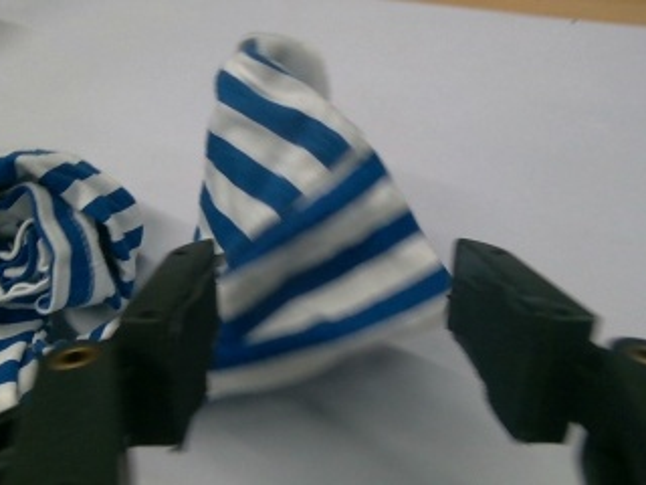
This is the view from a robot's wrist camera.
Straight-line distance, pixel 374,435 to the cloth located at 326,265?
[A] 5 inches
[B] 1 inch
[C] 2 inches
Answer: [C] 2 inches
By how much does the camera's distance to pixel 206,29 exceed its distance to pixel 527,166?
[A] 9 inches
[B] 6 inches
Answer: [B] 6 inches
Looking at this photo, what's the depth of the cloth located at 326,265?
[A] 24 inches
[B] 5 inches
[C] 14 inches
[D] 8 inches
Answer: [B] 5 inches
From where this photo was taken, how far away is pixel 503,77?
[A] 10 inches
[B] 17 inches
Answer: [A] 10 inches
